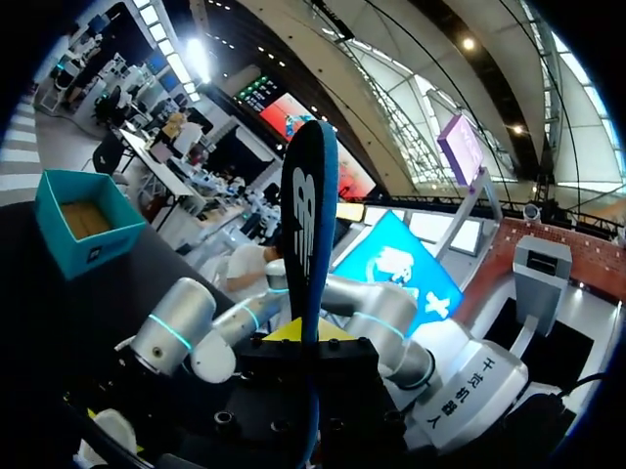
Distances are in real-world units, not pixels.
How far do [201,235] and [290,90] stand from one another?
6.060 m

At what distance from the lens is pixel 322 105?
5.949 metres

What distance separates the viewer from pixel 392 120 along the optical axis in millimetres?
5084

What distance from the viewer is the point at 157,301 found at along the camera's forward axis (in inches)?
21.03

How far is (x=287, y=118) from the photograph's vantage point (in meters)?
6.116

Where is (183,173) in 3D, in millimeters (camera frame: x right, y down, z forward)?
(-1792, -927, 2400)

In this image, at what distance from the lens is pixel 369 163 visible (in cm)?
640.2

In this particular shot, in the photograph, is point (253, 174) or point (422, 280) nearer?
point (422, 280)

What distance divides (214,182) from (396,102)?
5.330 meters

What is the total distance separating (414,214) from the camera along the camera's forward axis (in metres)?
3.653

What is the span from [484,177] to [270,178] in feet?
19.965

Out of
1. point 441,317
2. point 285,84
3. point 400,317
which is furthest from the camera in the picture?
point 285,84

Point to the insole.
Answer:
[308, 216]

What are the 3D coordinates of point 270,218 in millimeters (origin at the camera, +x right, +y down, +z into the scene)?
(-746, -386, 3729)

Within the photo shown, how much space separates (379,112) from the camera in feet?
17.382

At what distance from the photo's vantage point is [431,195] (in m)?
4.937

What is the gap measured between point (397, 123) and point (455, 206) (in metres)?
3.128

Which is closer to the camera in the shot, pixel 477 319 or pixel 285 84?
pixel 477 319
